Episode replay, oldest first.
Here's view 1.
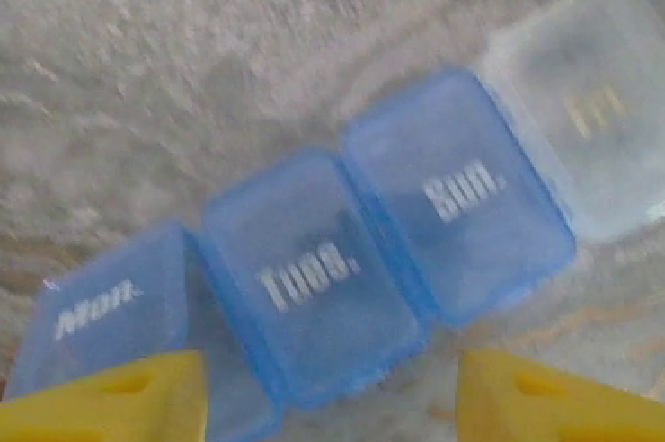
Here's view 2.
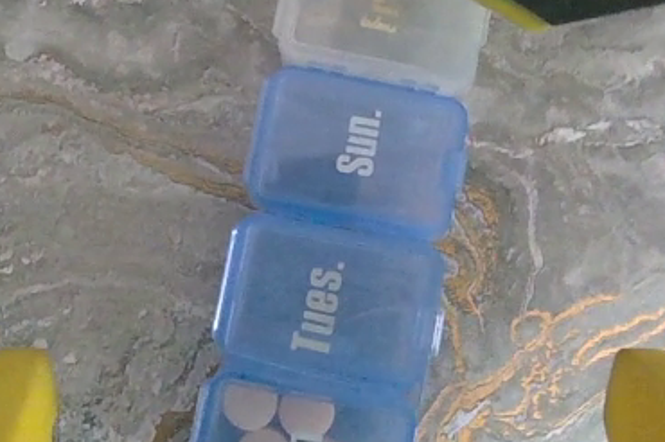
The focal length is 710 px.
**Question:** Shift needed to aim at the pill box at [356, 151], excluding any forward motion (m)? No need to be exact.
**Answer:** 0.01m to the right and 0.01m up

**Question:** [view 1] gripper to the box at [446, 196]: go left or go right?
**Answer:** Right

